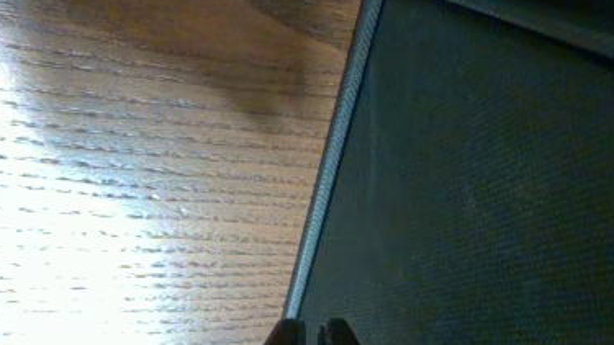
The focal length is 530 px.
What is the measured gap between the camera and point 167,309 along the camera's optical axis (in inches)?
5.29

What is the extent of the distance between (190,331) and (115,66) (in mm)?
73

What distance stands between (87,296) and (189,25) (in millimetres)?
67

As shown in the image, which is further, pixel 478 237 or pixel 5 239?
pixel 5 239

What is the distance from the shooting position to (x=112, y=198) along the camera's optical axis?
114 millimetres

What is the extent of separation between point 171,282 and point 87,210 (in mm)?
29

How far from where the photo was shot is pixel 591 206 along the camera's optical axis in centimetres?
6.7

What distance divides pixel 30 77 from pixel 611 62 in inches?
3.71

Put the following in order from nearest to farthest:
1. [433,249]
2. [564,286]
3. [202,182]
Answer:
[564,286], [433,249], [202,182]

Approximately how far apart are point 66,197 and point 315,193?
56 millimetres

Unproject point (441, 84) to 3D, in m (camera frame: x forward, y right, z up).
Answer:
(0.094, 0.024, 0.016)

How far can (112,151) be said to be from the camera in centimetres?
10.9

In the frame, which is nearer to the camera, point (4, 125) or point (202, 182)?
point (4, 125)

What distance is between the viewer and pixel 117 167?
0.111 m

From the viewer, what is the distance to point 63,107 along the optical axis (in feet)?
0.332

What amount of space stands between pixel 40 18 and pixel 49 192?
0.035 m

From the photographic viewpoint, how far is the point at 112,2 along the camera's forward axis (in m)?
0.095

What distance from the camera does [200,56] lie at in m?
0.106

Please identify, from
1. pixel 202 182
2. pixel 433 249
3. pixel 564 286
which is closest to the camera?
pixel 564 286

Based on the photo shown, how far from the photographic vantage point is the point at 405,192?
103mm

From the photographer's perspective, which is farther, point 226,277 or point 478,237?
point 226,277

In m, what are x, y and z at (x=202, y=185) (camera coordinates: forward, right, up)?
(0.120, -0.024, -0.003)

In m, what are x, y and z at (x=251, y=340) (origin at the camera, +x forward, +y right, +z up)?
(0.150, -0.016, -0.047)
